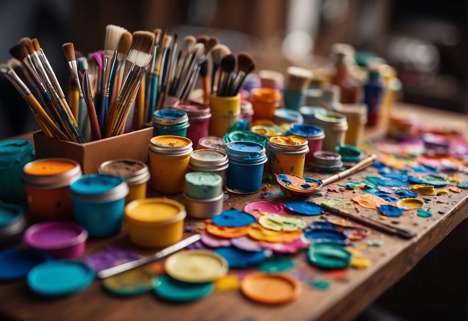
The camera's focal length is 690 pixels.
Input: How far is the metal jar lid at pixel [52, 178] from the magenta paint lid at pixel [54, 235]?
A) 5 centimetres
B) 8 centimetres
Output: A)
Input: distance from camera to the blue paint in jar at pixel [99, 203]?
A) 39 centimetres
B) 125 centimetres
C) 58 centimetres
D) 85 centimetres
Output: C)
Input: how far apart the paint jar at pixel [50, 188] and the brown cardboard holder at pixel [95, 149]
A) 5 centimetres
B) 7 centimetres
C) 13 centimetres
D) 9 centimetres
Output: B)
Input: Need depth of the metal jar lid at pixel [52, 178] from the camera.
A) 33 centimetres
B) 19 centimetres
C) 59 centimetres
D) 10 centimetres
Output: C)
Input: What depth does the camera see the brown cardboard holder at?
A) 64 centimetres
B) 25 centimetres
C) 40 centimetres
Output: A)
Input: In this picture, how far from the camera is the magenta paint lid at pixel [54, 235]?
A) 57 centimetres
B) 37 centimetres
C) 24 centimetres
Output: A)
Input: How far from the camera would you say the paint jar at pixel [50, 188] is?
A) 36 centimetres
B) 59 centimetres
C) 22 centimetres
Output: B)
